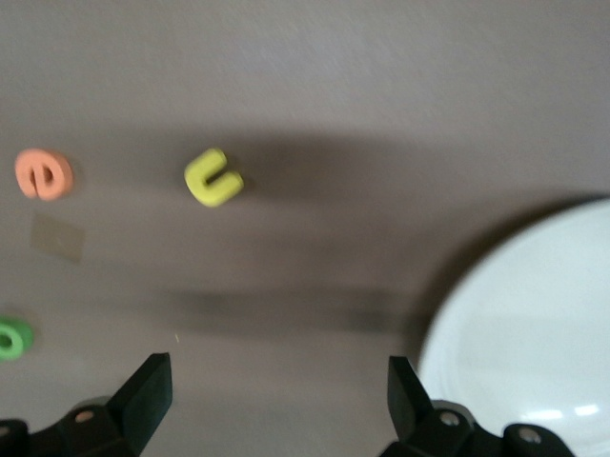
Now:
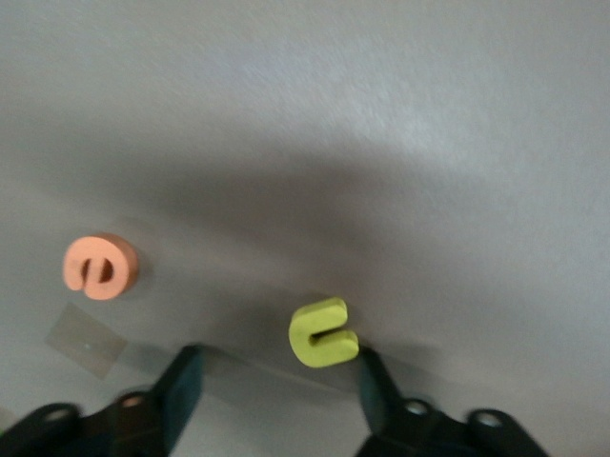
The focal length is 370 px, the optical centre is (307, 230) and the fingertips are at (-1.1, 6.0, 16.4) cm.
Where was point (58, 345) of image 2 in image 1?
[39, 246]
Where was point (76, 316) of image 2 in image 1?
[44, 222]
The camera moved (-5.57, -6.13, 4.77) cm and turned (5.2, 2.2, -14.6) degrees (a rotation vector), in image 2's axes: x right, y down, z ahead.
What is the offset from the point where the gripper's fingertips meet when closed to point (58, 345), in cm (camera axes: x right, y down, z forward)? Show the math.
In image 1: (39, 246)
Lens distortion: small
With the camera's turn undone = (39, 246) rotated by (-5.2, -2.2, 14.6) degrees = (17, 208)
Shift in y = 208 − 345 = -137 px
Pixels from centre = 208 − 230 = -22 px
Depth = (focal length × move down − pixels from centre × move ahead) ÷ shift = (370 × (-6.13) − (-22) × 4.77) ÷ (-137) = (-2268.1 − (-104.94)) ÷ (-137) = -2163.16 ÷ (-137) = 15.8 cm
Right of the camera ≈ -10.8 cm
Down from the camera ≈ 5.0 cm
From the fingertips = (right, down, depth) − fingertips = (-10.8, 5.0, 15.8) − (-1.1, 6.0, 16.4) = (-9.7, -1.0, -0.6) cm
Between the fingers? no
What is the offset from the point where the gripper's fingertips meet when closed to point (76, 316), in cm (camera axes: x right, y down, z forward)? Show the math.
In image 1: (44, 222)
Lens distortion: small
With the camera's turn undone = (44, 222) rotated by (-5.2, -2.2, 14.6) degrees = (30, 186)
Shift in y = 186 − 316 = -130 px
Pixels from centre = 186 − 230 = -44 px
Depth = (focal length × move down − pixels from centre × move ahead) ÷ shift = (370 × (-6.13) − (-44) × 4.77) ÷ (-130) = (-2268.1 − (-209.88)) ÷ (-130) = -2058.22 ÷ (-130) = 15.8 cm
Right of the camera = (x − centre x) × depth ÷ focal length = (76 − 307) × 15.8 ÷ 370 = -9.9 cm
Down from the camera = (y − centre y) × depth ÷ focal length = (316 − 230) × 15.8 ÷ 370 = 3.7 cm
From the fingertips = (right, down, depth) − fingertips = (-9.9, 3.7, 15.8) − (-1.1, 6.0, 16.4) = (-8.8, -2.3, -0.6) cm
Between the fingers? no
